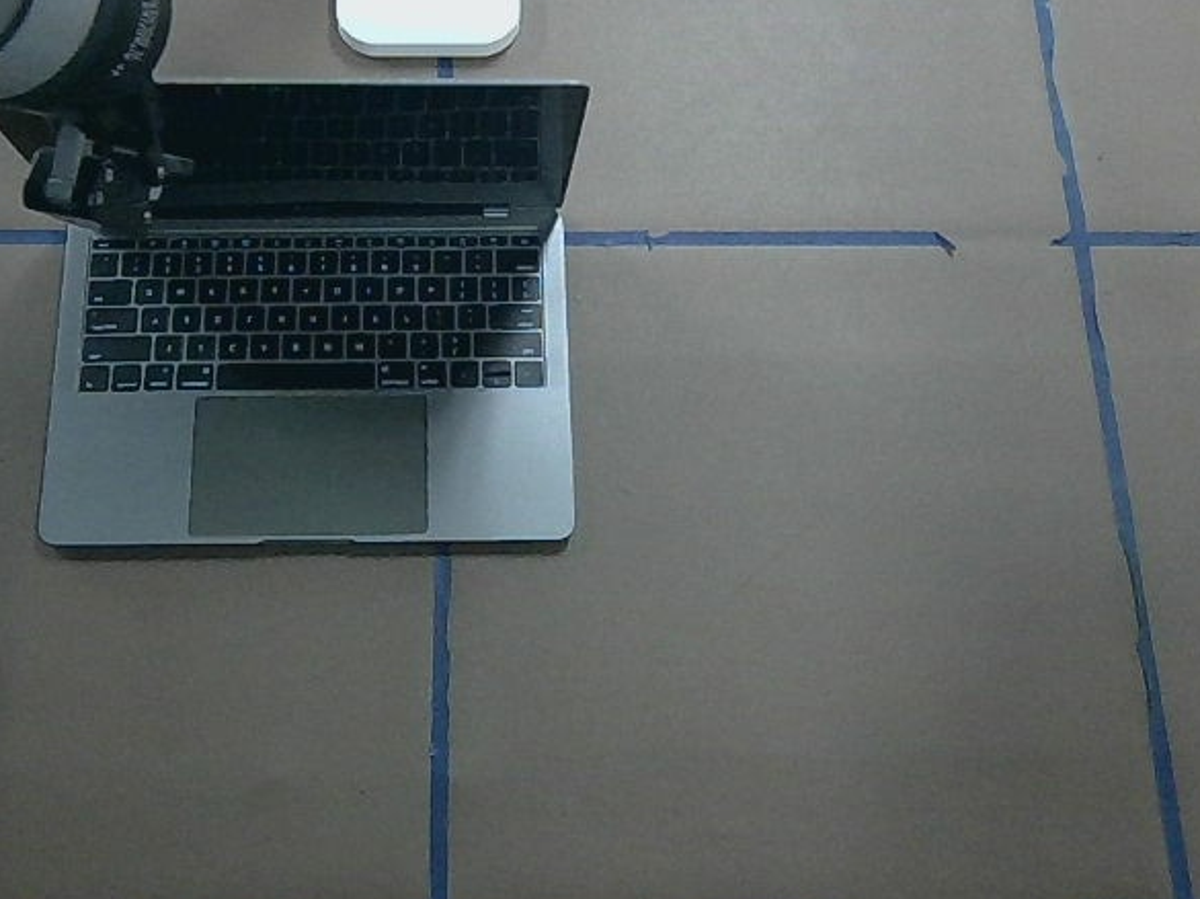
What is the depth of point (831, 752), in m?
0.79
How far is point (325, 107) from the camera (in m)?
0.89
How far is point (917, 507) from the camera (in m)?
0.84
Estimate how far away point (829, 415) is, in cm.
85.8
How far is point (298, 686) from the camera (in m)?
0.80
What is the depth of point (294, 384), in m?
0.85
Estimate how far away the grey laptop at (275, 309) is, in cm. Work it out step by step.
Opposite edges: (275, 76), (275, 542)
Physical size: about 29.7 cm
Apparent size = 542 - 76 = 466 px
Focal length: about 1430 px
Distance = focal length * physical size / apparent size = 1430 * 29.7 / 466 = 91.1 cm
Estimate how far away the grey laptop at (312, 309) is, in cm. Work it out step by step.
Opposite edges: (56, 309), (567, 309)
Physical size: about 31.0 cm
Apparent size = 567 - 56 = 511 px
Distance = focal length * physical size / apparent size = 1430 * 31.0 / 511 = 86.8 cm
